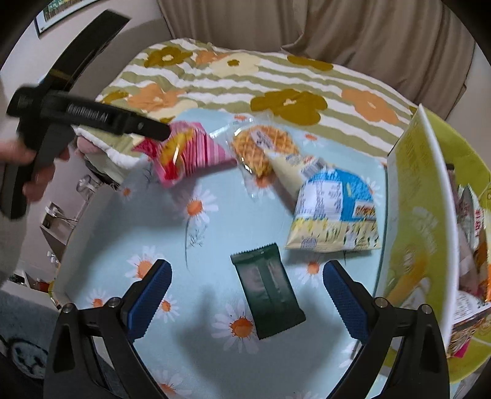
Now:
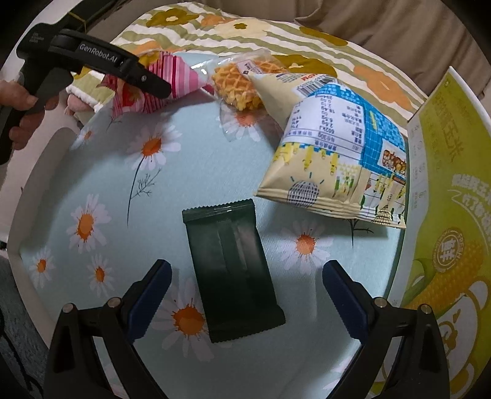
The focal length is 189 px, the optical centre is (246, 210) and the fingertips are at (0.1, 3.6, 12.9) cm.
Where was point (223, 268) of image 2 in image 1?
[263, 289]
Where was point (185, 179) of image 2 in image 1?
[227, 232]
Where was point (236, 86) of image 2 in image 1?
[253, 156]
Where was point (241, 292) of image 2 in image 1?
[276, 302]
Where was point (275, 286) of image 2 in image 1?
[296, 296]
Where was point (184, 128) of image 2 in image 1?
[218, 192]
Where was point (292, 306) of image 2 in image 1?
[309, 308]
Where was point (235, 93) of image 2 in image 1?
[253, 163]
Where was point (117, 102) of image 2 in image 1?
[159, 170]
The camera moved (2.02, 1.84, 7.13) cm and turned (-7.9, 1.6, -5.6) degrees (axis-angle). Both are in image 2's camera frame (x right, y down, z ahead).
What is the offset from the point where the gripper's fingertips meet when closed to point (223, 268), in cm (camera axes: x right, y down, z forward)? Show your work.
In image 1: (263, 289)
Lens distortion: too large to triangulate
Depth: about 12.0 cm
Right of the camera = (x - centre x) * depth / focal length = (223 - 246) * 12.0 / 189 = -1.5 cm
Down from the camera = (y - centre y) * depth / focal length = (268 - 210) * 12.0 / 189 = 3.7 cm
From the fingertips = (right, down, depth) - fingertips = (-1.5, 3.7, 12.0) - (0.1, 3.6, 12.9) = (-1.6, 0.1, -0.9) cm
Would the fingertips close on that exact spot? yes
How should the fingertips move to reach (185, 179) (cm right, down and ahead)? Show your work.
In image 1: (227, 232)
Lens distortion: too large to triangulate
Depth: about 14.4 cm
Right of the camera: about -4.9 cm
Down from the camera: about -2.5 cm
From the fingertips = (right, down, depth) - fingertips = (-4.9, -2.5, 14.4) - (0.1, 3.6, 12.9) = (-5.0, -6.1, 1.5) cm
Would the fingertips close on that exact spot? no
